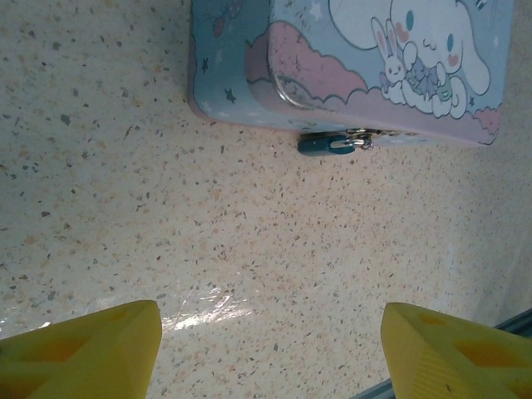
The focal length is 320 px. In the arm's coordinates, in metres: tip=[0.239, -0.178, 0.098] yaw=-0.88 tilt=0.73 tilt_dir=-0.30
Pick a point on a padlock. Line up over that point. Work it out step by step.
Padlock: pixel (328, 145)
Spot straight below the gripper: (167, 253)
Offset right in the image ~ 0.085 m
Offset up in the image ~ 0.056 m
Image right, in the arm's axes = (cos(yaw), sin(yaw)) = (cos(-0.88), sin(-0.88)) = (0.637, -0.771)
Image up, in the arm's axes = (-sin(yaw), cos(yaw)) = (0.771, 0.637)
Move = offset right * image right + offset up * image up = 0.085 * (0.637, -0.771) + 0.056 * (0.771, 0.637) = (0.097, -0.030) m
Target = tip + move = (0.239, -0.178) + (0.097, -0.030) = (0.336, -0.208) m
Distance to move = sqrt(0.097**2 + (-0.030)**2) = 0.102 m
Lined up before moving (within 0.02 m)? 0.102 >= 0.02, so no
